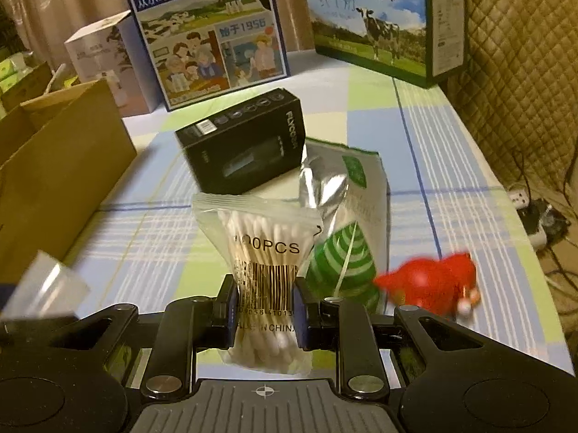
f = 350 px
will need to grip the black box at [250, 142], how wide is it
Report lengths in meters.
Answer: 0.088 m
What's the as-the-crow-flies distance from the cardboard box at [389, 13] to the black box at [250, 142], in meters?
Answer: 0.317 m
Tell which is farther away: the cardboard box at [389, 13] or the black box at [250, 142].
Answer: The cardboard box
